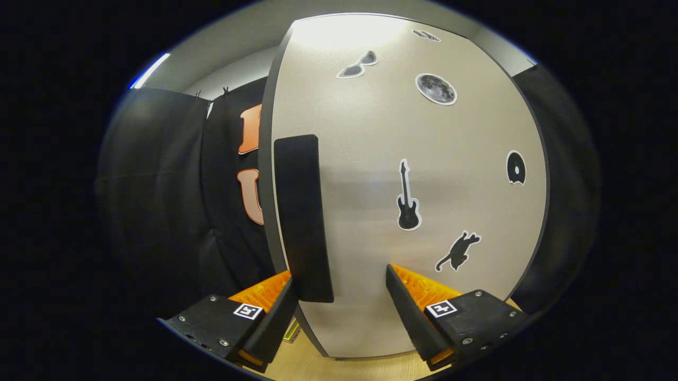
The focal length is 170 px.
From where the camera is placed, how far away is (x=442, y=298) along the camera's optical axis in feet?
0.262

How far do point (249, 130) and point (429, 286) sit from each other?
835 mm

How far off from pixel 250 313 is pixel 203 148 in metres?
0.957

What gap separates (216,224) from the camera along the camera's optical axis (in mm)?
625

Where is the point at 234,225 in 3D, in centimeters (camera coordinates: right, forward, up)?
(-46.5, 62.9, -13.8)

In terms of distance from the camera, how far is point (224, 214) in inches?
24.75

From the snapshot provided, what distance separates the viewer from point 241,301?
0.079 metres

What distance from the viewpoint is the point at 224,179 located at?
632 mm

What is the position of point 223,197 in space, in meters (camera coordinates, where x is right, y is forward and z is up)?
(-0.525, 0.630, -0.001)

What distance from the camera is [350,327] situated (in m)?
0.160

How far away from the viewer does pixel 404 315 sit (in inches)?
3.34

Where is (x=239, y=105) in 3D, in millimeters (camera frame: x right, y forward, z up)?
(-534, 644, 538)

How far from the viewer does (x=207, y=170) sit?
2.081 feet

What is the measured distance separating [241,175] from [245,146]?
14.8 cm

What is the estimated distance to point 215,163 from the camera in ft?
2.080
